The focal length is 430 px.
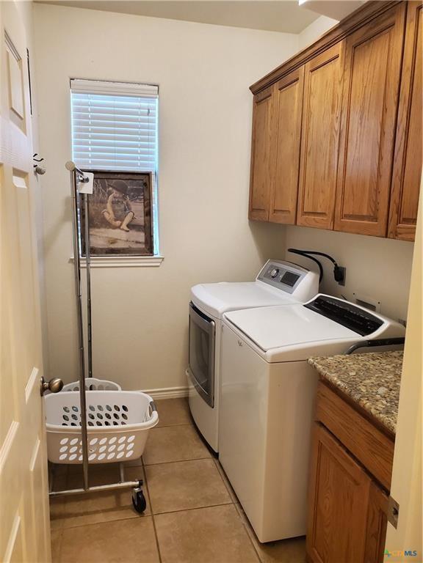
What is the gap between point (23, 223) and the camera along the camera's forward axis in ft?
3.56

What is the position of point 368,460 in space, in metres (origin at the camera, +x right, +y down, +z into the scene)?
(0.48, 0.55, 1.32)

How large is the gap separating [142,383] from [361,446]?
2058 millimetres

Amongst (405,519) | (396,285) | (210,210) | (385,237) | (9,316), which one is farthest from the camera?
(210,210)

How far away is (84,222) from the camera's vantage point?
2.85 metres

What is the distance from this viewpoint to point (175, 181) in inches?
116

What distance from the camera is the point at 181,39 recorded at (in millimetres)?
2787

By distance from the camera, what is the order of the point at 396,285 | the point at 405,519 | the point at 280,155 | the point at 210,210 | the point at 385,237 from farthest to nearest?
the point at 210,210 > the point at 280,155 > the point at 396,285 > the point at 385,237 > the point at 405,519

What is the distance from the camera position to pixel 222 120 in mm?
2943

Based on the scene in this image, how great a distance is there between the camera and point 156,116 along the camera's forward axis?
9.34 ft

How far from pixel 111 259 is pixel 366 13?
2.00 m

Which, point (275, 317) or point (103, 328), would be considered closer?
point (275, 317)

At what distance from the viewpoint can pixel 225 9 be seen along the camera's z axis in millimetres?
2590

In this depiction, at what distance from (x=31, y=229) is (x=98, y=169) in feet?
5.55

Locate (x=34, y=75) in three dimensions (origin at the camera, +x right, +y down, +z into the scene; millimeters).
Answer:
(-1047, -1216, 2543)

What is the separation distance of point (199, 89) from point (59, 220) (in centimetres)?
127

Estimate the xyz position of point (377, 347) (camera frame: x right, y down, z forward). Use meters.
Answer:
(0.70, 0.28, 1.82)

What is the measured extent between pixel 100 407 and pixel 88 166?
152 cm

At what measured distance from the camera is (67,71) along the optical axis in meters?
2.66

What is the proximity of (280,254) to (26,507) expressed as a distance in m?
2.53

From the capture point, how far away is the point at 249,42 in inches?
114

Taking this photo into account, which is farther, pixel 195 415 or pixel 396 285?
pixel 195 415

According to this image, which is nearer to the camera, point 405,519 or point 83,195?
point 405,519
